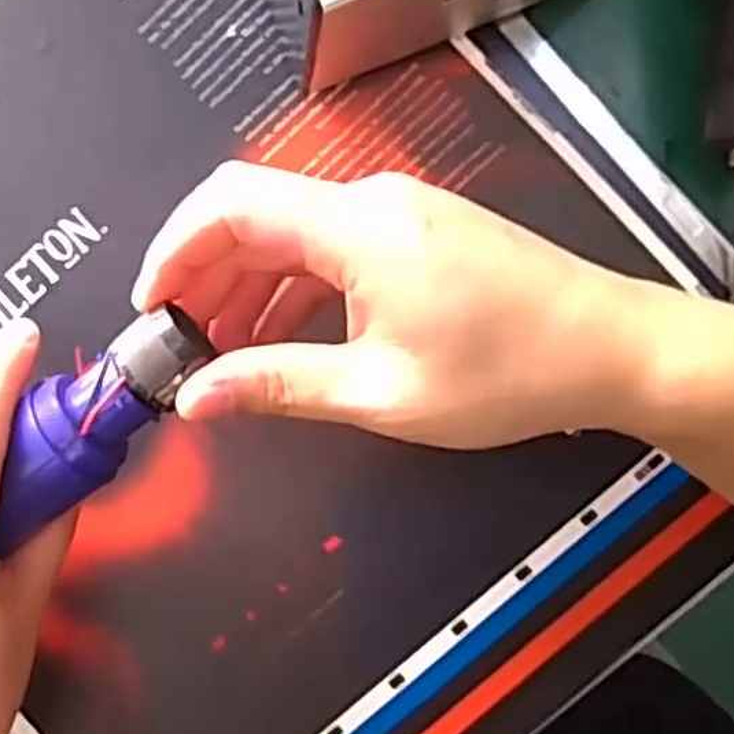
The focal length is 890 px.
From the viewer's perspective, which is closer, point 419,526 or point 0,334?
point 0,334

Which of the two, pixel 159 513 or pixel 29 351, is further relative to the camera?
pixel 159 513

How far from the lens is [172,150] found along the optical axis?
0.358 metres

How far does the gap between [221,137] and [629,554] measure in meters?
0.227

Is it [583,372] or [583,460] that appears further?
[583,460]

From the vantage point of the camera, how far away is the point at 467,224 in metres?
0.262

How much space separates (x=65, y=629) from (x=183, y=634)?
50 millimetres

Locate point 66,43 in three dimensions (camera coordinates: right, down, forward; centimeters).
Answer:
(-12.1, -12.9, 35.5)

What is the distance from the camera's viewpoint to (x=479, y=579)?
14.33 inches

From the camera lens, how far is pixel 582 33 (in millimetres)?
386

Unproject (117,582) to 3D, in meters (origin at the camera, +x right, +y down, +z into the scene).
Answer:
(-0.102, 0.088, 0.347)

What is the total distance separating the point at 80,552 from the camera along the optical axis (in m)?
0.343

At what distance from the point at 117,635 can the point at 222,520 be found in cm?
6.6

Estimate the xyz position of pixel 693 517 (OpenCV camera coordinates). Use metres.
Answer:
(0.118, 0.059, 0.366)

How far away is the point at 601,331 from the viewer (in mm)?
267

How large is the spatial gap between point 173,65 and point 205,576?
0.205m

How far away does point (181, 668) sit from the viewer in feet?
1.149

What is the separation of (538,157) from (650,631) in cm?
18.8

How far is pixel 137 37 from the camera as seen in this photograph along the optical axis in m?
0.358

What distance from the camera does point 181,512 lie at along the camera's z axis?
352 millimetres

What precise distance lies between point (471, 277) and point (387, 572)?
0.151 metres
